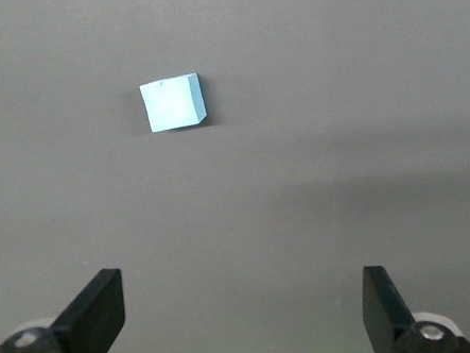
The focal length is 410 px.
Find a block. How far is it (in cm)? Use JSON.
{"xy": [174, 101], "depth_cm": 50.4}
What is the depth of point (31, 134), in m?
0.574
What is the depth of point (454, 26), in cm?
52.9
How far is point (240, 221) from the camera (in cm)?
59.9
